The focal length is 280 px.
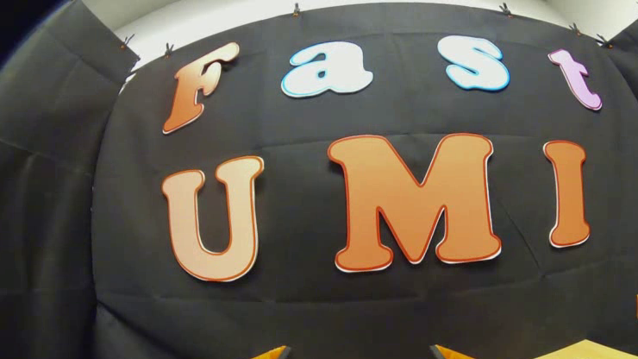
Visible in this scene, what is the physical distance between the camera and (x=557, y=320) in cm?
40.3

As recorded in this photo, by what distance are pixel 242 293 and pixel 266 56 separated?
0.719m

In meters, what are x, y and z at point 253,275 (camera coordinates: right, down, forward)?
(-0.156, 0.244, 0.589)

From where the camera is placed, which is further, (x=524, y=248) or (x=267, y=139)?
(x=267, y=139)

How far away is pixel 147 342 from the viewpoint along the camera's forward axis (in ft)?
1.986

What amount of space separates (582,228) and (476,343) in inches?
16.09

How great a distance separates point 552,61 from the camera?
0.474 meters

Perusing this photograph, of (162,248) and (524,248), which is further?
(162,248)

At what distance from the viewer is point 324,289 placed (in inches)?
21.83

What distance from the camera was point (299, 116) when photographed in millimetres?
644

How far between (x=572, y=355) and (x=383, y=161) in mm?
866

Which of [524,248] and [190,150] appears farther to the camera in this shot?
[190,150]

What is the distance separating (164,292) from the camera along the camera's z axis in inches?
24.68

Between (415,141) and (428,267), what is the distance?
0.310 metres

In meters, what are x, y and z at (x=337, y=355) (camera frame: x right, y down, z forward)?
(0.031, 0.463, 0.524)

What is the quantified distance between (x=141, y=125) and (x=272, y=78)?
0.485 m

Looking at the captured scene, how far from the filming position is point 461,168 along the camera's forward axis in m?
0.521

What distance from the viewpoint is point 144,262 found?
658mm

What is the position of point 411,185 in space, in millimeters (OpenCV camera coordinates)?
(189, 9, 545)

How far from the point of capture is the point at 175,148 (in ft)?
2.365

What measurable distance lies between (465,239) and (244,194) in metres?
0.504
